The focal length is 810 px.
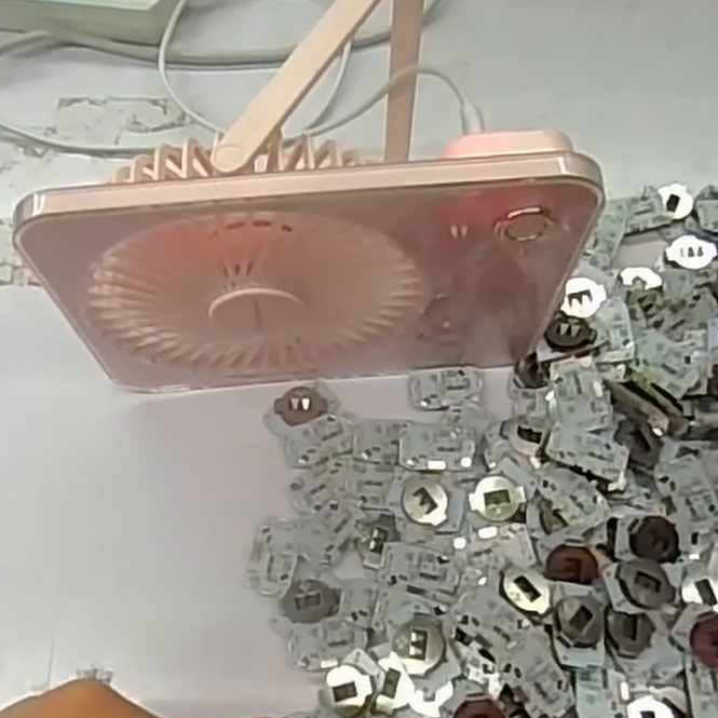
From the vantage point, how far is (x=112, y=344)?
304 mm

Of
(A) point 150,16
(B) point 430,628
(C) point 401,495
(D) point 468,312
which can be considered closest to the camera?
(B) point 430,628

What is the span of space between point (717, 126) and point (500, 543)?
0.796 feet

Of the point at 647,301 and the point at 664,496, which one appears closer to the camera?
the point at 664,496

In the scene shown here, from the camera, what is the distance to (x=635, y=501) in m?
0.322

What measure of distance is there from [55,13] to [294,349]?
0.230 m

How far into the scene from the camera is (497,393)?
34.6 centimetres

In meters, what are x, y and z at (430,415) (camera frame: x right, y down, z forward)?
(0.029, 0.023, 0.338)

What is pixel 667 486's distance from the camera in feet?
1.042

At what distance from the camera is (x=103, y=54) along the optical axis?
0.430m

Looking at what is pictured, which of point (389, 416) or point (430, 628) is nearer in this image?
point (430, 628)

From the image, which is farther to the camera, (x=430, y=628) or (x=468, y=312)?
(x=468, y=312)

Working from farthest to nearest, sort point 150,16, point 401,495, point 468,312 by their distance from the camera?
point 150,16, point 468,312, point 401,495

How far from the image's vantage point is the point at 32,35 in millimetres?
413

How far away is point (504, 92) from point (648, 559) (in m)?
0.240

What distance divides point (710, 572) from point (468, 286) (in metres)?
0.148

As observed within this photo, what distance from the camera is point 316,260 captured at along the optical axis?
0.292 m

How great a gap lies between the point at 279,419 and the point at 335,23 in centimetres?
15.9

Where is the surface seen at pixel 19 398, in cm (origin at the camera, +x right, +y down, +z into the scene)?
(-14.8, 1.7, 34.8)

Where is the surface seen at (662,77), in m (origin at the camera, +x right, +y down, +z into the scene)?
(0.156, -0.145, 0.426)

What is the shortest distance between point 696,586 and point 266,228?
8.08 inches

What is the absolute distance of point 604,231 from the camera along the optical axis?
37.3cm

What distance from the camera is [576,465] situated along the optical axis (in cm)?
31.5
